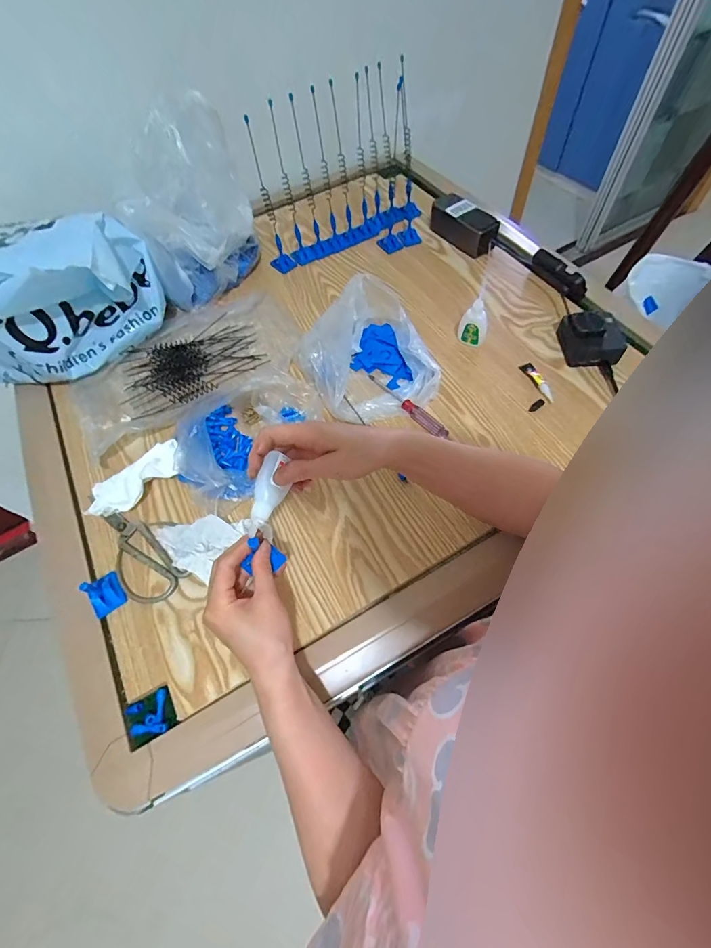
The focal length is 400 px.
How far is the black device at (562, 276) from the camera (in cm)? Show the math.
Edges: (533, 255), (585, 296)
Real size parallel to the image plane ~ 10.8 cm
Apparent size = sqrt((585 - 533)**2 + (296 - 255)**2) = 66 px
Distance = focal length * real size / apparent size = 400 * 10.8 / 66 = 65.5 cm
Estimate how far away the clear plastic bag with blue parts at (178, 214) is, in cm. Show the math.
Edges: (151, 108), (218, 297)
Real size parallel to the image plane ~ 30.5 cm
Apparent size = sqrt((218 - 151)**2 + (297 - 108)**2) = 201 px
Distance = focal length * real size / apparent size = 400 * 30.5 / 201 = 60.7 cm
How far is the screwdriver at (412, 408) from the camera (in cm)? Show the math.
Edges: (367, 375), (448, 439)
Real size parallel to the image plane ~ 14.6 cm
Apparent size = sqrt((448 - 367)**2 + (439 - 375)**2) = 103 px
Distance = focal length * real size / apparent size = 400 * 14.6 / 103 = 56.7 cm
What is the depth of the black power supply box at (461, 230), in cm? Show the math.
Edges: (431, 205), (493, 243)
Real size parallel to the image plane ~ 12.9 cm
Apparent size = sqrt((493 - 431)**2 + (243 - 205)**2) = 73 px
Distance = focal length * real size / apparent size = 400 * 12.9 / 73 = 70.7 cm
